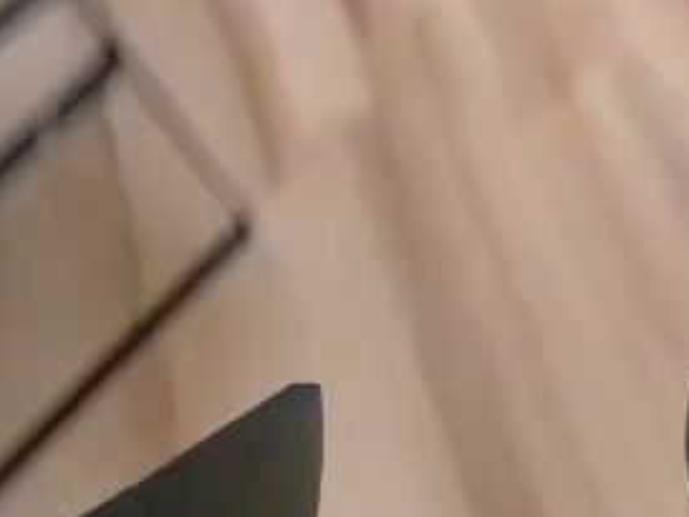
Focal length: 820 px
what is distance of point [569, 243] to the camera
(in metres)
0.376 metres.
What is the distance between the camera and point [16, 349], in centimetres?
40.1 centimetres.
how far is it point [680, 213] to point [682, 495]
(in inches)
5.2 inches.
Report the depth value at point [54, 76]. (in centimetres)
27.1 centimetres.
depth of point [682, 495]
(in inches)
12.7 inches.
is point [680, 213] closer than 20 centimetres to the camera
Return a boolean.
False
